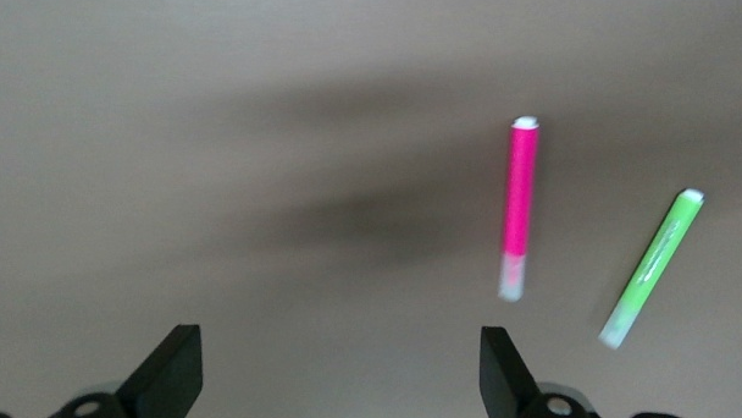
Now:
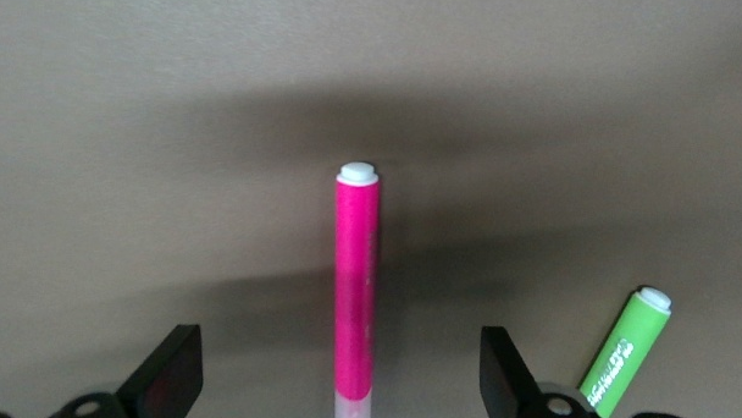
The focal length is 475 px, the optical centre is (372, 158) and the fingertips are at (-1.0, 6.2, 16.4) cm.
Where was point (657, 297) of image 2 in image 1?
[694, 194]
